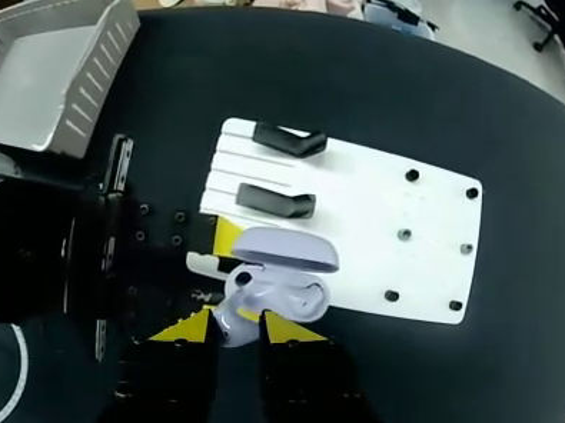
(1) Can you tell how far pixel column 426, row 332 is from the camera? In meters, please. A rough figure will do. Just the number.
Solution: 0.28
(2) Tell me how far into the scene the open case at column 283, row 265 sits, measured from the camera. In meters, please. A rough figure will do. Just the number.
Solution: 0.14
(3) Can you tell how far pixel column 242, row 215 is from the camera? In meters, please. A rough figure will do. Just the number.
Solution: 0.29
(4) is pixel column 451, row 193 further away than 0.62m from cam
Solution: No
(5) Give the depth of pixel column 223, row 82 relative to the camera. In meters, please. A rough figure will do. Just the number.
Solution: 0.32
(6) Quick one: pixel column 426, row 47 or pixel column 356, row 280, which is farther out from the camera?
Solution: pixel column 426, row 47
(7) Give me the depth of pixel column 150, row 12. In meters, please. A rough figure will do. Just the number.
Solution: 0.33
